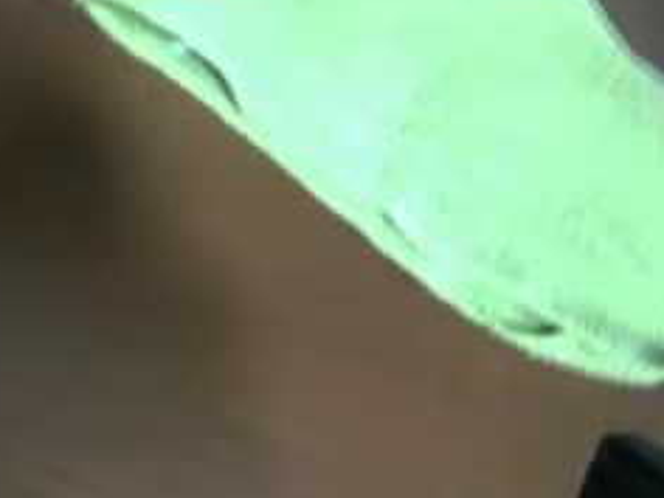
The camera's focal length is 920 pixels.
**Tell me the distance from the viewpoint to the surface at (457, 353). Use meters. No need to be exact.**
0.37 m

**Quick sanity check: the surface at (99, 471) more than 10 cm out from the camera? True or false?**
true

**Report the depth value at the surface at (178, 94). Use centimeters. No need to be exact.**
31 cm

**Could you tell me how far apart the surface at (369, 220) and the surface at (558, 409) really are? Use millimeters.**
114 mm

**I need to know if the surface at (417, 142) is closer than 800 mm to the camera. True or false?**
true

